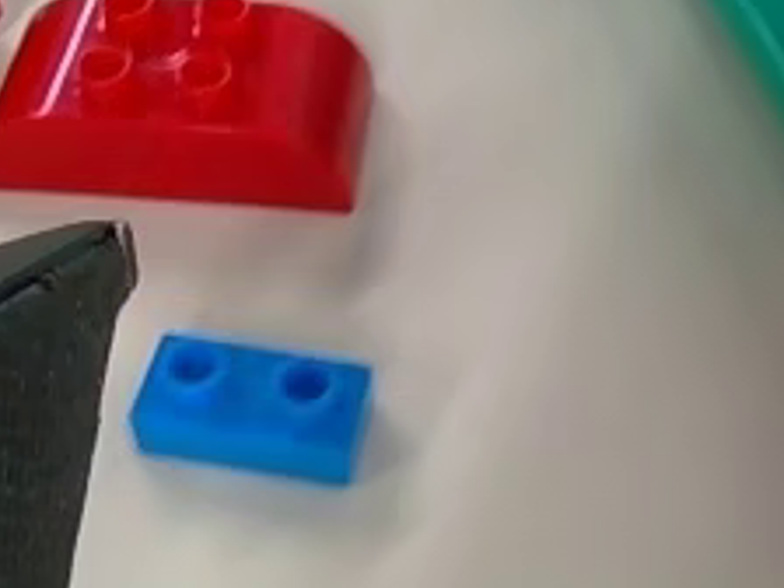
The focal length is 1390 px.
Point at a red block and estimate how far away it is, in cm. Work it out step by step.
Pixel: (141, 96)
Opposite edges: (6, 83), (369, 108)
Apparent size = sqrt((369 - 6)**2 + (108 - 83)**2) = 364 px
Actual size ~ 5.9 cm
Distance = focal length * actual size / apparent size = 1390 * 5.9 / 364 = 22.5 cm
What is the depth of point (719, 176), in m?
0.238
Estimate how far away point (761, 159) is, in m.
0.242
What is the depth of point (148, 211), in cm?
22.5
